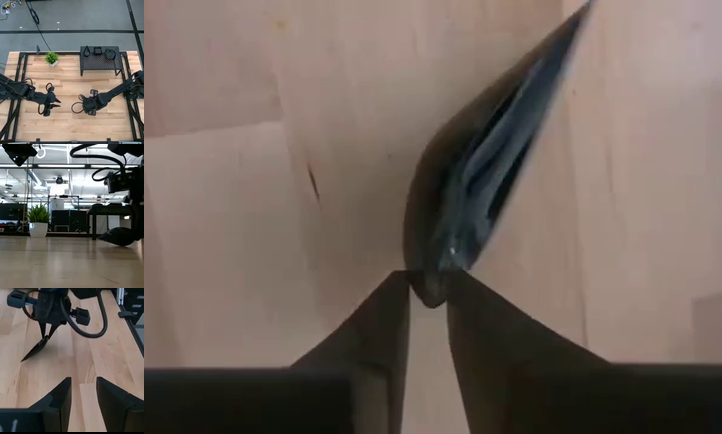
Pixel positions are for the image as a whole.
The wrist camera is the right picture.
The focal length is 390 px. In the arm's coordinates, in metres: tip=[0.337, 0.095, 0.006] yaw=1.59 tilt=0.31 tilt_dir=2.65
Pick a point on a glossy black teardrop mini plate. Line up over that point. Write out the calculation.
Glossy black teardrop mini plate: pixel (487, 157)
Going straight down, the gripper lands at: (431, 285)
Error right in the image ≈ 0.015 m
Error up in the image ≈ 0.036 m
Image right, in the arm's axes = (cos(yaw), sin(yaw)) = (cos(1.59), sin(1.59)) = (-0.019, 1.000)
Image up, in the arm's axes = (-sin(yaw), cos(yaw)) = (-1.000, -0.019)
Move = error right × image right + error up × image up = 0.015 × (-0.019, 1.000) + 0.036 × (-1.000, -0.019) = (-0.036, 0.014) m
Target = tip + move = (0.337, 0.095) + (-0.036, 0.014) = (0.301, 0.109) m
Length of the move = √((-0.036)² + 0.014²) = 0.039 m
Already lined up (within 0.02 m)? 0.039 ≥ 0.02, so no
